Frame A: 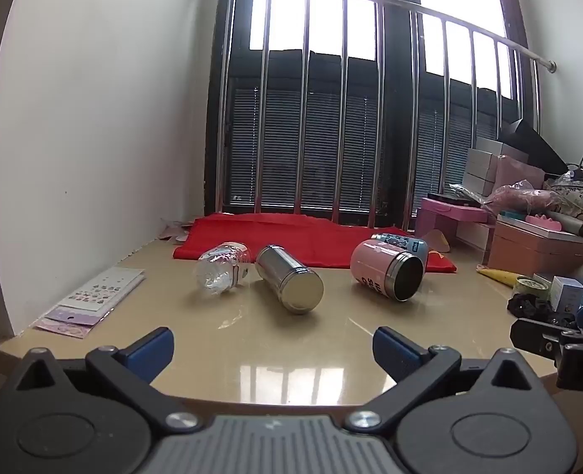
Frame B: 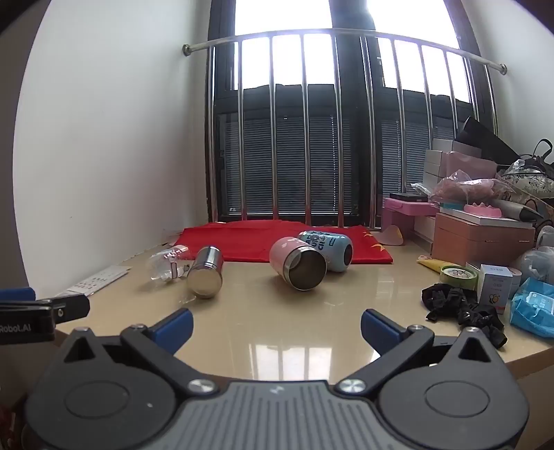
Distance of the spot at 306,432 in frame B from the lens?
42mm
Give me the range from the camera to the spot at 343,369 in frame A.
308mm
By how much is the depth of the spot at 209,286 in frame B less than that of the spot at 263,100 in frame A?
517mm
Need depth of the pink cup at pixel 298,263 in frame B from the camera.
450mm
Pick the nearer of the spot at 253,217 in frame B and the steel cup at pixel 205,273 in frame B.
the steel cup at pixel 205,273 in frame B
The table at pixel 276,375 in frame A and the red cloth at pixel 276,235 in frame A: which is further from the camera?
the red cloth
